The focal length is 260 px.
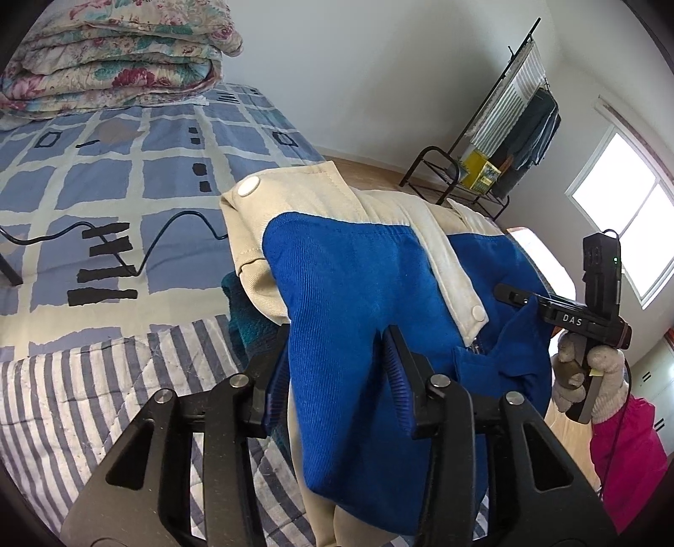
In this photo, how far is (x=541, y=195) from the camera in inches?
92.65

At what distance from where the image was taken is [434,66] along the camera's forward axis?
1.294 metres

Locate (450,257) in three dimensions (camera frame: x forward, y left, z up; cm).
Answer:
(19.0, -8.8, 0.7)

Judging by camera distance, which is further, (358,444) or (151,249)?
(151,249)

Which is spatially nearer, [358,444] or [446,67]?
[358,444]

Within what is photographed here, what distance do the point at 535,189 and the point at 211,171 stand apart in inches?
133.36

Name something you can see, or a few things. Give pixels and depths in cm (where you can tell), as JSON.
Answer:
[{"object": "dark teal garment", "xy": [244, 320], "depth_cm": 15.3}, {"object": "striped quilt", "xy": [84, 400]}, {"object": "clothes rack", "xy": [497, 160], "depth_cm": 190.1}, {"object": "bed", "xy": [105, 168]}, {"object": "large blue jacket", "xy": [350, 286], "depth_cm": 11.8}, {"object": "folded floral quilt", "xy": [118, 55]}]

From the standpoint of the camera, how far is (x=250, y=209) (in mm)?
128

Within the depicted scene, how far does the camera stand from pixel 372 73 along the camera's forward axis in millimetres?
1205

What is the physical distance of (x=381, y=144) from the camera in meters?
1.736

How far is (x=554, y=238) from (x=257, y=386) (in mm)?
3554

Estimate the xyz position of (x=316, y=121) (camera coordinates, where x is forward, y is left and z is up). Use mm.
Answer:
(1342, 127, 847)

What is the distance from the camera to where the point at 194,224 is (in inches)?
10.97

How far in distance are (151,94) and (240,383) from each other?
72.6 cm

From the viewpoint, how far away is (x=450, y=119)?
70.13 inches

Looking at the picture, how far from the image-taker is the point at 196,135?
41.1 centimetres

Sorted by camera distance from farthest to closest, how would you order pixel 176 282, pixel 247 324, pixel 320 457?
pixel 176 282 → pixel 247 324 → pixel 320 457

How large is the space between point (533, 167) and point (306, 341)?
3478 mm
